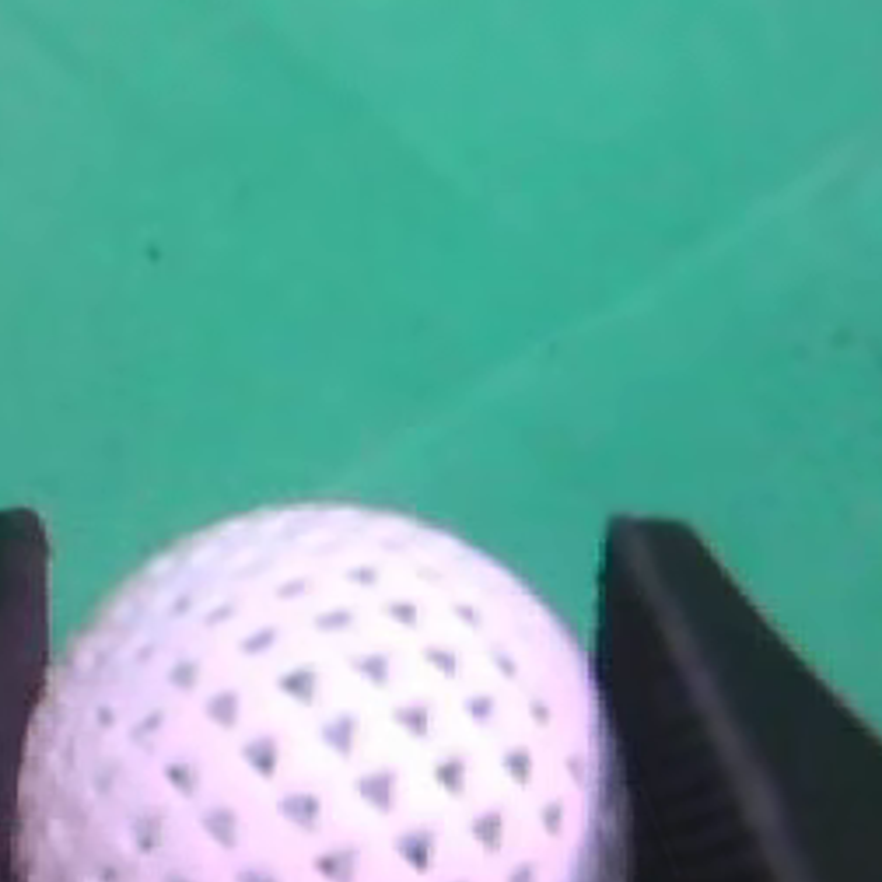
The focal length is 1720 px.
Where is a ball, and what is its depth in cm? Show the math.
Position in the image: (323, 820)
Edge pixels: (22, 801), (624, 801)
Size in the image = 624 - 22 = 602 px
True size ≈ 3.5 cm
Distance = focal length * true size / size in the image = 1720 * 3.5 / 602 = 10.0 cm
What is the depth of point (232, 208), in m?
0.154
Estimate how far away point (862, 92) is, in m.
0.160
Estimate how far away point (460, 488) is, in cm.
15.9
